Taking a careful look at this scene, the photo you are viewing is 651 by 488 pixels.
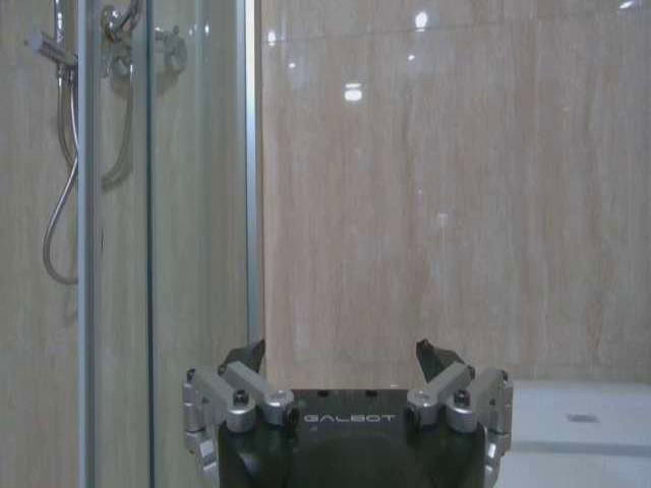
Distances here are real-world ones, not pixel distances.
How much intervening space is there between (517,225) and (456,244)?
0.413 ft

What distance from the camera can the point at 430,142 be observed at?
685 millimetres

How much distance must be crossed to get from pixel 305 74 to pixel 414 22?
0.243 meters

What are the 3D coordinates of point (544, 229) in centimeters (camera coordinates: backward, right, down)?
(-66.5, 44.0, -3.8)

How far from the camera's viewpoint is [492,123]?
67.3 centimetres

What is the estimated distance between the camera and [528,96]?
0.666 meters

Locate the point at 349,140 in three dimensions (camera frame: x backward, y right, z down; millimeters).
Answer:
(-701, 45, -180)

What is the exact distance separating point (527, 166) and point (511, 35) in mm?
206

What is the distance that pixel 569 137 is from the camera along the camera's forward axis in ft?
2.163

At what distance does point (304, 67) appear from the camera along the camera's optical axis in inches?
27.93

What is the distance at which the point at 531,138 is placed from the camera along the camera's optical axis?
0.667 m

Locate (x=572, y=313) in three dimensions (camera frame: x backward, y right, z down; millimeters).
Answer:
(-659, 491, 90)

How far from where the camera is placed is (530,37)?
0.666 metres

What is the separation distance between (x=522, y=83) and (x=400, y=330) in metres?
0.456

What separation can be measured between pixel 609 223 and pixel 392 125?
1.501 ft

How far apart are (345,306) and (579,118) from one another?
21.82 inches

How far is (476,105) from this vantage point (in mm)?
676

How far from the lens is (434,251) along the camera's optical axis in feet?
2.250
